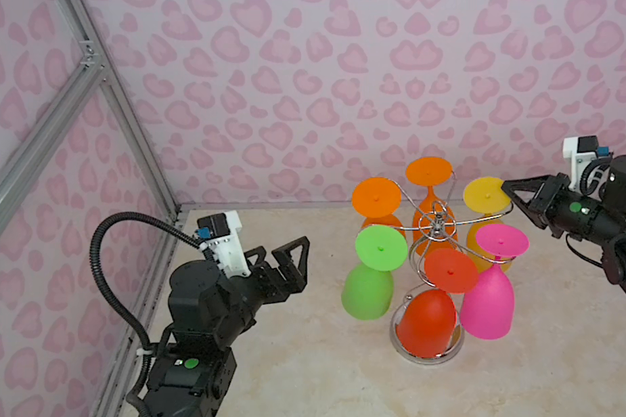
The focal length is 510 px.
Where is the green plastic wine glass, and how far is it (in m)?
(380, 250), 0.713 m
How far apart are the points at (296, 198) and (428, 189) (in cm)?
50.2
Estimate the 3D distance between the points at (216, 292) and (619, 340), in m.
0.79
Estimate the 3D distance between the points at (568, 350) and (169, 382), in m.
0.73
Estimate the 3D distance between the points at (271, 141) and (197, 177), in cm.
22.0
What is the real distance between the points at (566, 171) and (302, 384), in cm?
77.4
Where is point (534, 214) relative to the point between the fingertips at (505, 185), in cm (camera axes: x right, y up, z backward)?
2.2, -4.9, 8.0
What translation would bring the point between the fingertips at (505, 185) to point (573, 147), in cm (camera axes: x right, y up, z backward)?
8.8, 4.9, 4.9
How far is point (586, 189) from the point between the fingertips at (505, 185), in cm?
13.0
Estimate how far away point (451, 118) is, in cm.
109.0
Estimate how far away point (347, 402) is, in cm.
91.6
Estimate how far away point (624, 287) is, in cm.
62.9
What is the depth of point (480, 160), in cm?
117.6
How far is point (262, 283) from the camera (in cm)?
68.6
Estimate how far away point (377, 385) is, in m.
0.94
